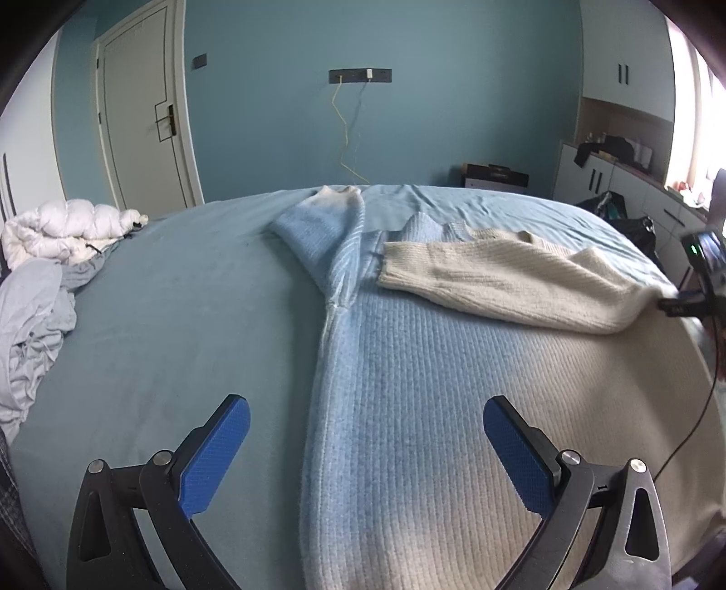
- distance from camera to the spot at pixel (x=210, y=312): 36 centimetres
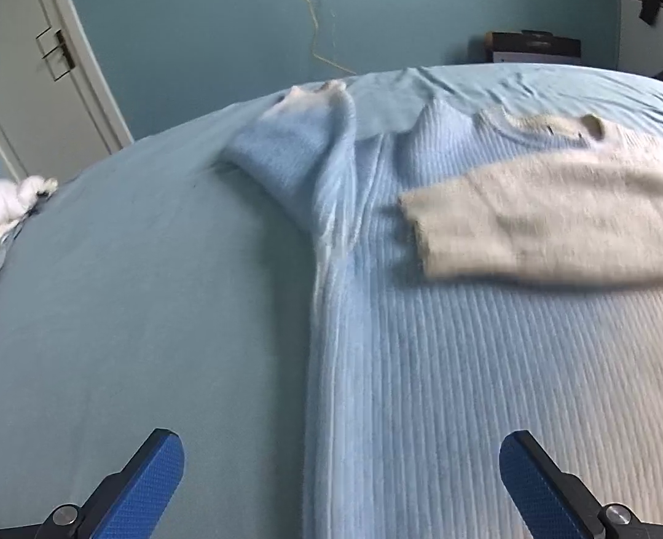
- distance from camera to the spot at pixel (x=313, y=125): 53 centimetres
